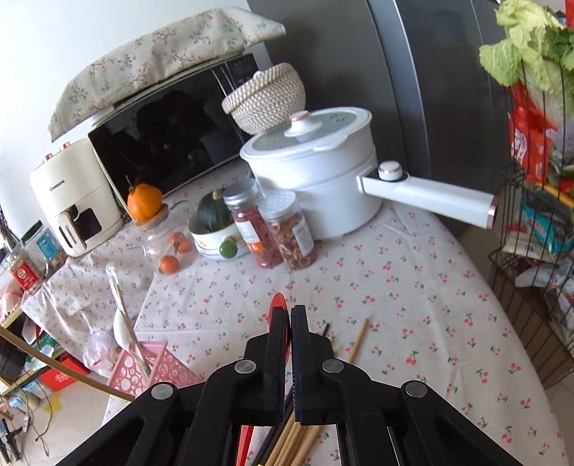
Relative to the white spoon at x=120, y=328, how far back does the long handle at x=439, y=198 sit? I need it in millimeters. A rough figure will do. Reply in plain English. The long handle at x=439, y=198 is farther by 43 mm.
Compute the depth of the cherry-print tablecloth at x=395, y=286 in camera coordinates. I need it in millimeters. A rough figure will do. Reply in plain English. That's 341 mm.
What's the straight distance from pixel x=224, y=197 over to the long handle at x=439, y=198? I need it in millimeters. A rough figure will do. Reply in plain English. My estimate is 303 mm.
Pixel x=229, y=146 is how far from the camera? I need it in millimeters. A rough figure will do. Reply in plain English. The depth is 634 mm.
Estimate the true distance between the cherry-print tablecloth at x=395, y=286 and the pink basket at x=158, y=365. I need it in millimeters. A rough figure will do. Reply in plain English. I get 312 mm.
